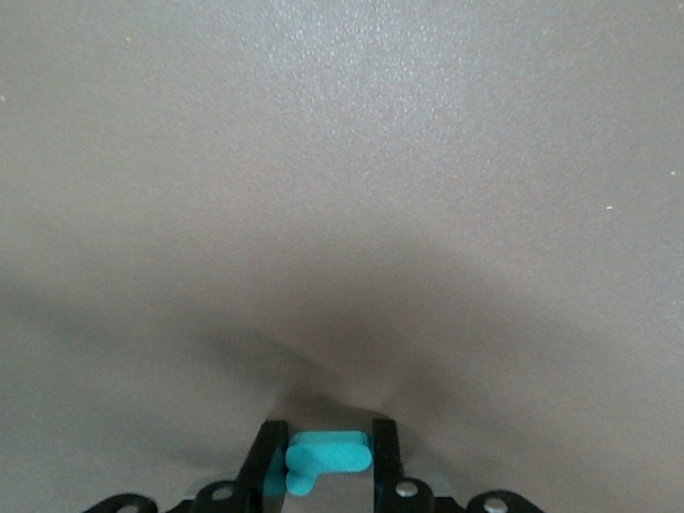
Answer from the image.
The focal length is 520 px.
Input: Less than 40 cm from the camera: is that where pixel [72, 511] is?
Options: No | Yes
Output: Yes
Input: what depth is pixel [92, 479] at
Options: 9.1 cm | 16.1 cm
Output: 16.1 cm
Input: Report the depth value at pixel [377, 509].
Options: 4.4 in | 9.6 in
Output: 4.4 in
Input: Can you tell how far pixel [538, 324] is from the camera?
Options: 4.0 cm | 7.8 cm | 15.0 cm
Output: 15.0 cm
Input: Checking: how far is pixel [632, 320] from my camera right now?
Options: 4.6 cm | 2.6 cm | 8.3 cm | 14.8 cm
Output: 14.8 cm
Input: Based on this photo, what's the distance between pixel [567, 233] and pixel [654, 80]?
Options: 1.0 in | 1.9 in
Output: 1.9 in
